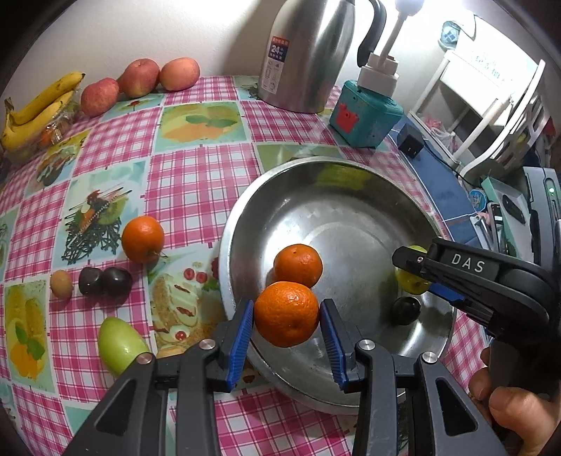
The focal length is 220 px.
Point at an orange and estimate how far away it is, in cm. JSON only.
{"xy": [287, 307], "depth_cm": 10.7}
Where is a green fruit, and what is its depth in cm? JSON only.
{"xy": [119, 342], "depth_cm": 9.6}
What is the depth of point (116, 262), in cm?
14.6
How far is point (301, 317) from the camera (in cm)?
10.6
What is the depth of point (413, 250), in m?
0.149
